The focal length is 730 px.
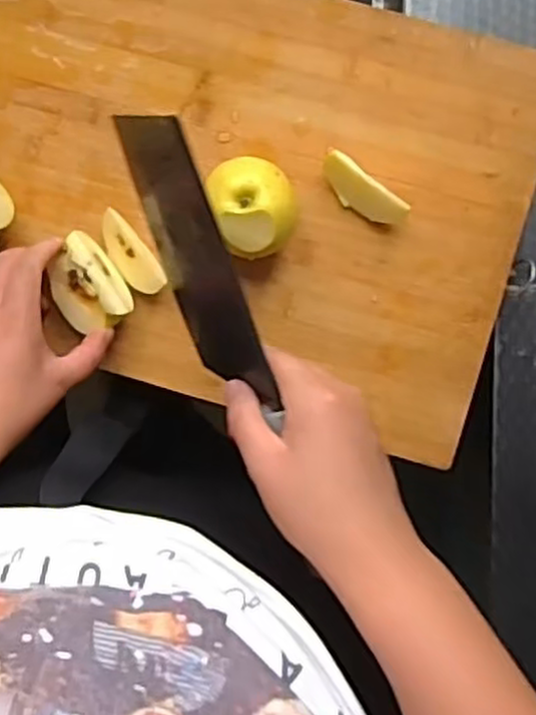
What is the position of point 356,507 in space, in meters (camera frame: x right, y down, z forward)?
(0.037, 0.064, 0.378)

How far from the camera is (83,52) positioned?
0.469 metres

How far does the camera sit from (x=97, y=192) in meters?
0.496

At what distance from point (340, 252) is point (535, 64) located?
0.182 m

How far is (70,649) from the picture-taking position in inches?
10.51

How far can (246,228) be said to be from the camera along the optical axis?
458mm

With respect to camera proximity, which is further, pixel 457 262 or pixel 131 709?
pixel 457 262

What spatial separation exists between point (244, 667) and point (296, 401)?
127 millimetres

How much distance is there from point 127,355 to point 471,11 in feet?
1.125

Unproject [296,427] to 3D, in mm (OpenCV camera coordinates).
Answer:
(10, 30, 384)

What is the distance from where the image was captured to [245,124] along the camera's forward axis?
49.3 centimetres

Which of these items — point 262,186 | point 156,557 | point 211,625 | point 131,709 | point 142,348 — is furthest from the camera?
point 142,348

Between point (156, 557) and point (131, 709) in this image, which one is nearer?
point (131, 709)

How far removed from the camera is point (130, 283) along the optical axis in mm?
498

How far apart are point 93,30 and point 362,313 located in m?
0.273

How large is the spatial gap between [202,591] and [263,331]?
226 mm

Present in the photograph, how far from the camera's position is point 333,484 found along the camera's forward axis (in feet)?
1.240

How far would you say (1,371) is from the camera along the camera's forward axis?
432mm

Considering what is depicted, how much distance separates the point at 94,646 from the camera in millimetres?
274

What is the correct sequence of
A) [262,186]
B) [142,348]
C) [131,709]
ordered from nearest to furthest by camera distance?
1. [131,709]
2. [262,186]
3. [142,348]

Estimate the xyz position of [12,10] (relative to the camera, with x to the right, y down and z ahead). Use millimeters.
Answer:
(-177, -242, 455)

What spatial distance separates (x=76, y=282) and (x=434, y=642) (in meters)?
0.279
